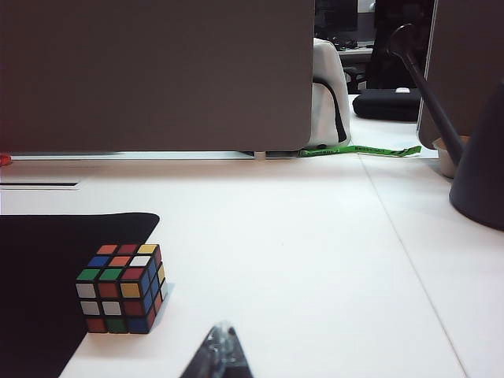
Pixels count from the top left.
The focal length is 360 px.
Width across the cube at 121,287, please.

8.6 cm

